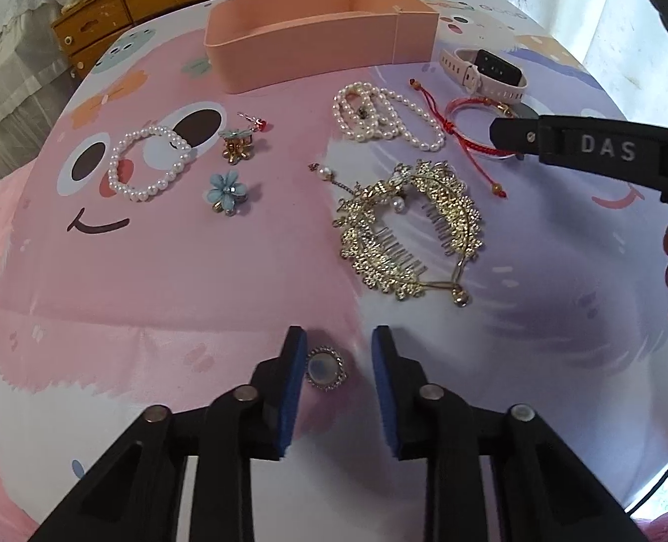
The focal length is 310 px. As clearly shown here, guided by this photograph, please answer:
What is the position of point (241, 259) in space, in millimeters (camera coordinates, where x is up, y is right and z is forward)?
(5, -46, 149)

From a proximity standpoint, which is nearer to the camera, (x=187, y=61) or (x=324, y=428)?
(x=324, y=428)

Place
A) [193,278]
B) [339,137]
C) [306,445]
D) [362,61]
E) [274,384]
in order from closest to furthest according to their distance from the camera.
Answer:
[274,384], [306,445], [193,278], [339,137], [362,61]

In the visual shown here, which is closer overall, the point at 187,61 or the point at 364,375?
the point at 364,375

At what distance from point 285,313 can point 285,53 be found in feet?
0.581

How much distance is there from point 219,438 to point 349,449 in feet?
0.242

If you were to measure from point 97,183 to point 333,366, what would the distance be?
0.705ft

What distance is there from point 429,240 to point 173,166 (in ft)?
0.520

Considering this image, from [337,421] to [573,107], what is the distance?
316mm

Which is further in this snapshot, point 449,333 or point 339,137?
point 339,137

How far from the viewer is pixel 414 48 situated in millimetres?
190

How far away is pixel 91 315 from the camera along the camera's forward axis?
0.140 meters

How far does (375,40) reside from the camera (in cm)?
17.9

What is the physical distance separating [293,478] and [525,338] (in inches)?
4.98

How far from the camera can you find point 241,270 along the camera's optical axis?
0.146 m

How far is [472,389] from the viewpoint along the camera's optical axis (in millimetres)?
122

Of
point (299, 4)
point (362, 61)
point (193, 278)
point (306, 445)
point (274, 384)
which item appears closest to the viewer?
point (274, 384)

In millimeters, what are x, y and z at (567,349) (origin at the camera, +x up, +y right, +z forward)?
(-44, 122, 123)

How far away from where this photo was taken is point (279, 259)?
0.148 m

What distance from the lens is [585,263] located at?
13.8cm

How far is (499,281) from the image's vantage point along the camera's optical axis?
0.138 metres

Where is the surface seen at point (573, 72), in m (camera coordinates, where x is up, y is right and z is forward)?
(0.225, 0.279, 0.215)

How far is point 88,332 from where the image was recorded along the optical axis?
137 millimetres
